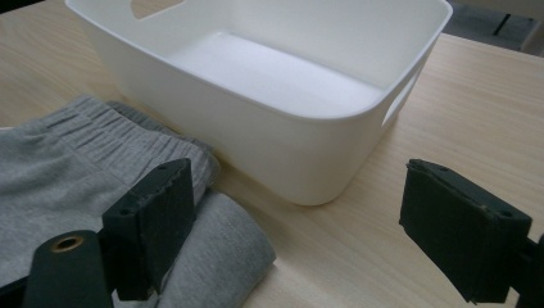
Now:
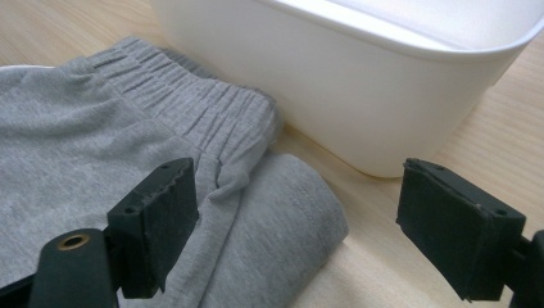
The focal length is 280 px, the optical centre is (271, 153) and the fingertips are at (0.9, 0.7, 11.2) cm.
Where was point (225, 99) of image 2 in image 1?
[166, 150]
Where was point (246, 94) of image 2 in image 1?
[184, 145]
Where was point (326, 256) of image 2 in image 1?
[256, 278]
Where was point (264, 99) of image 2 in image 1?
[199, 149]
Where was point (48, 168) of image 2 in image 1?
[2, 223]
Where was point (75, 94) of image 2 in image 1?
[29, 152]
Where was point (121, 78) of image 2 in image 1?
[73, 135]
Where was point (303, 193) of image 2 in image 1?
[232, 227]
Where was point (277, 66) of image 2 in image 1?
[209, 120]
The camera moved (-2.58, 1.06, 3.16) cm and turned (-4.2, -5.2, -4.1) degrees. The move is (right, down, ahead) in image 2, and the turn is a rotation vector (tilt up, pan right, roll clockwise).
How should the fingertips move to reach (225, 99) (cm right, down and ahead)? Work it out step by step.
Match in image 1: (166, 150)
Lens distortion: small
With the camera's turn undone = (166, 150) rotated by (4.2, 5.2, 4.1) degrees = (195, 123)
Parallax in x = 195 - 225 = -30 px
Pixels from centre = 195 - 271 = -76 px
Depth = (focal length * move right - pixels from centre * move ahead) / parallax = (280 * (-2.58) - (-76) * 3.16) / (-30) = (-722.4 - (-240.16)) / (-30) = -482.24 / (-30) = 16.1 cm
Right of the camera = (x - centre x) * depth / focal length = (225 - 271) * 16.1 / 280 = -2.6 cm
Down from the camera = (y - centre y) * depth / focal length = (99 - 153) * 16.1 / 280 = -3.1 cm
From the fingertips = (right, down, depth) - fingertips = (-2.6, -3.1, 16.1) - (0.9, 0.7, 11.2) = (-3.5, -3.8, 4.9) cm
Between the fingers? no
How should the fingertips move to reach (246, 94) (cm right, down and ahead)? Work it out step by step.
Match in image 1: (184, 145)
Lens distortion: small
With the camera's turn undone = (184, 145) rotated by (4.2, 5.2, 4.1) degrees = (212, 120)
Parallax in x = 212 - 246 = -34 px
Pixels from centre = 212 - 271 = -59 px
Depth = (focal length * move right - pixels from centre * move ahead) / parallax = (280 * (-2.58) - (-59) * 3.16) / (-34) = (-722.4 - (-186.44)) / (-34) = -535.96 / (-34) = 15.8 cm
Right of the camera = (x - centre x) * depth / focal length = (246 - 271) * 15.8 / 280 = -1.4 cm
Down from the camera = (y - centre y) * depth / focal length = (94 - 153) * 15.8 / 280 = -3.3 cm
From the fingertips = (right, down, depth) - fingertips = (-1.4, -3.3, 15.8) - (0.9, 0.7, 11.2) = (-2.3, -4.0, 4.6) cm
Between the fingers? no
